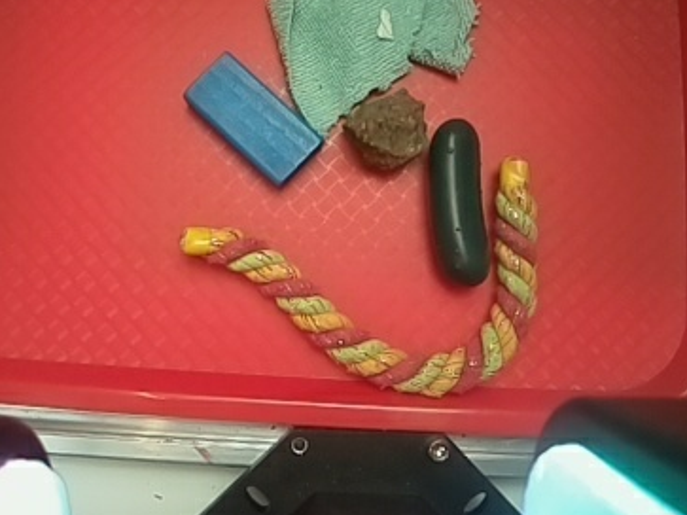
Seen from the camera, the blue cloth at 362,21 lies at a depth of twenty-nine centimetres.
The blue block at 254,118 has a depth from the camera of twenty-eight centimetres.
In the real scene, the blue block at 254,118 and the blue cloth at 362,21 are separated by seven centimetres, point to point.
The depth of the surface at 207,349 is twenty-eight centimetres.
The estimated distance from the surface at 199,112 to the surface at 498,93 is fourteen centimetres.
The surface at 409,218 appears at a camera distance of thirty centimetres.
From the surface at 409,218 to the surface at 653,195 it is twelve centimetres.
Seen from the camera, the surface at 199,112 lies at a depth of twenty-eight centimetres.
